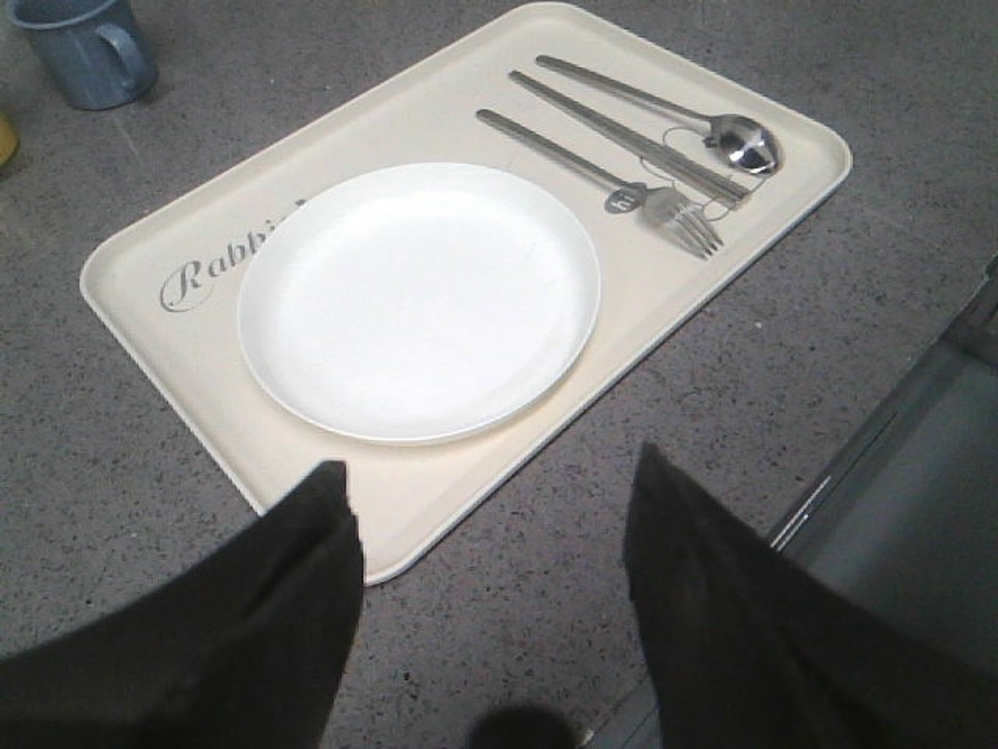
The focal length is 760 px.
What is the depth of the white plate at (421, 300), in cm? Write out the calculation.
Actual size ≈ 18.1 cm
Opposite edges: (239, 303), (598, 303)
Apparent size = 598 − 239 = 359 px
Depth = focal length × actual size ÷ apparent size = 760 × 18.1 ÷ 359 = 38.3 cm
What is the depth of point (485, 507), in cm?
33.1
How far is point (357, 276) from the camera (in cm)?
41.5
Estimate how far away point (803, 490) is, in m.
0.33
